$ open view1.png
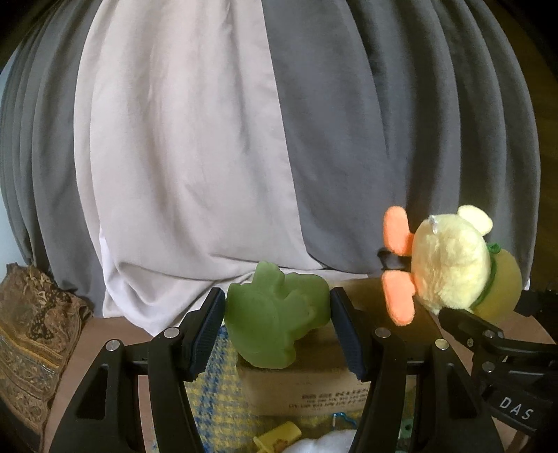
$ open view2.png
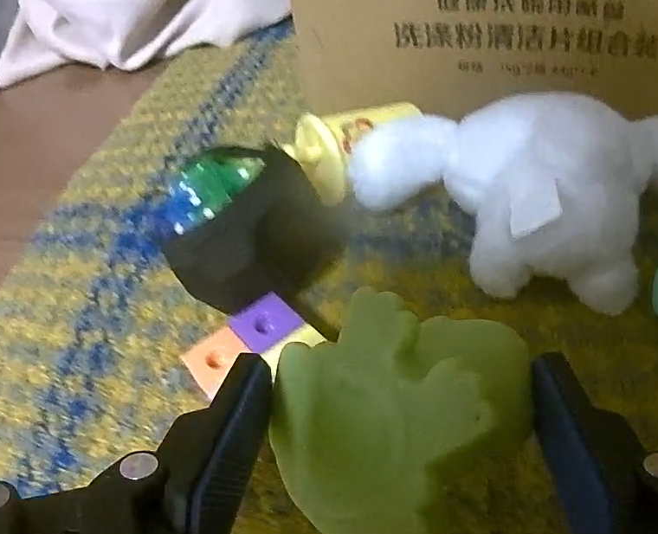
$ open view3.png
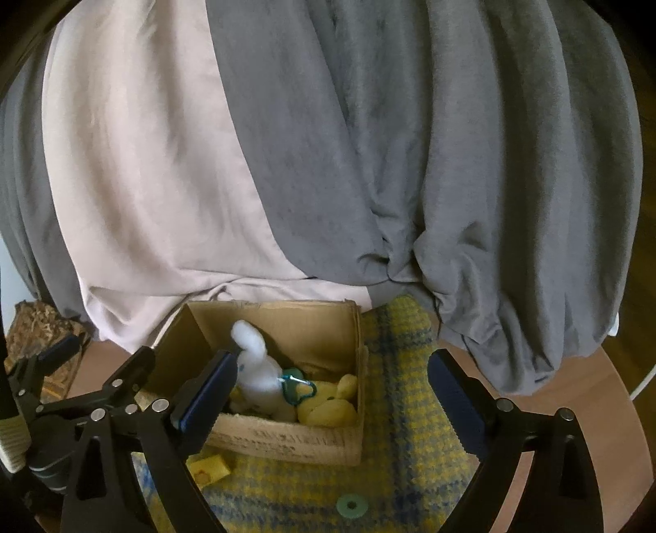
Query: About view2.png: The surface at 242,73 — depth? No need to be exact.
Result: 15 in or so.
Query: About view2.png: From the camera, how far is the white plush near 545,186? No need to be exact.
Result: About 6 in from the camera.
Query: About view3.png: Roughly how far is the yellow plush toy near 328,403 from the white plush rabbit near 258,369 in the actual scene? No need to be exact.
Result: My estimate is 4 in.
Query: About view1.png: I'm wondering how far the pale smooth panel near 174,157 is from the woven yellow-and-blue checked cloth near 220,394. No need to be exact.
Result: roughly 16 in
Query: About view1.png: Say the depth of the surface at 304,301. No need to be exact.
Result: The camera is 4 in from the surface at 304,301.
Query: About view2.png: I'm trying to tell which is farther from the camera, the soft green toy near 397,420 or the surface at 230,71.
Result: It's the surface at 230,71.
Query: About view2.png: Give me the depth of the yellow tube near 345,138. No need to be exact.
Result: It's roughly 9 in from the lens.
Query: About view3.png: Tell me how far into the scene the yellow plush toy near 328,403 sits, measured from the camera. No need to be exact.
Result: The camera is 9 in from the yellow plush toy near 328,403.
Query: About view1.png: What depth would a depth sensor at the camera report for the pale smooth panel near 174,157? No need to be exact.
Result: That's 12 in.
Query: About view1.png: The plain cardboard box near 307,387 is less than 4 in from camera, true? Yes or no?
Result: No
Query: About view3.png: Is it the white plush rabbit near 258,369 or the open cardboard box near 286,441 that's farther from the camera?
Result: It's the white plush rabbit.
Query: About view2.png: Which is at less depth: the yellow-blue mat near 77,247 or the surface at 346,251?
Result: The surface at 346,251.
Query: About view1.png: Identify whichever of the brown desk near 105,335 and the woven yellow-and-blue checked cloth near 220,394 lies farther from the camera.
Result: Looks like the brown desk.
